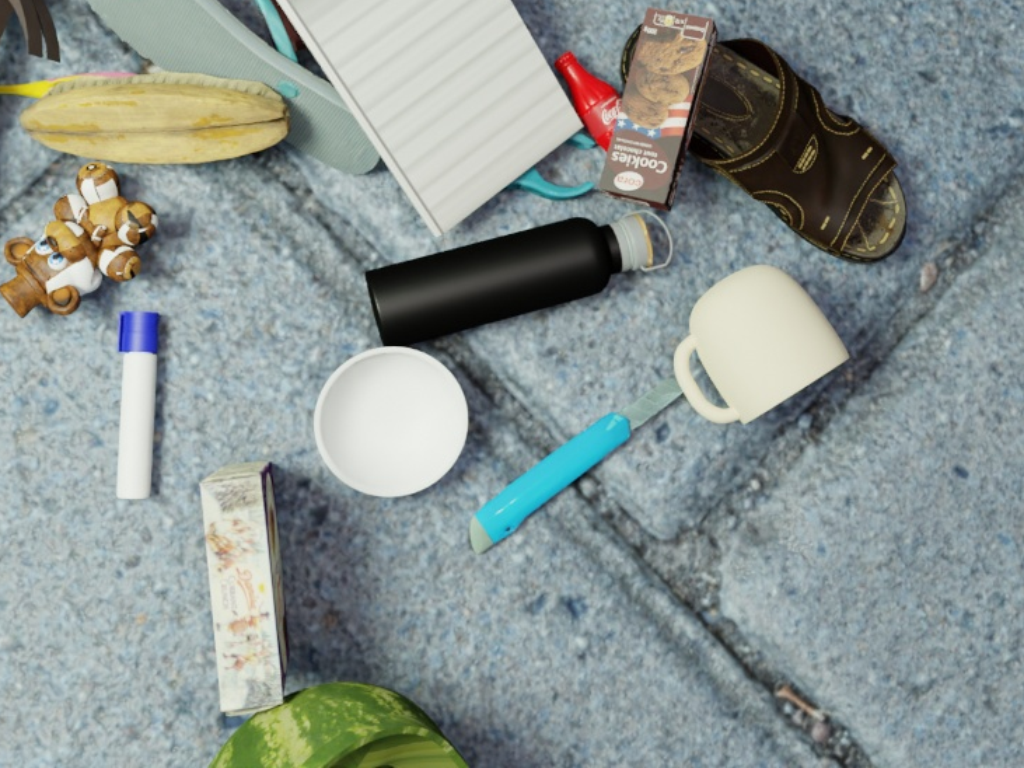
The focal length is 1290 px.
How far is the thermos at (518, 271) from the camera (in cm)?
96.1
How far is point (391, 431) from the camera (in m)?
0.924
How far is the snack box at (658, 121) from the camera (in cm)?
95.4
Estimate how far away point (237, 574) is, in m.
0.852
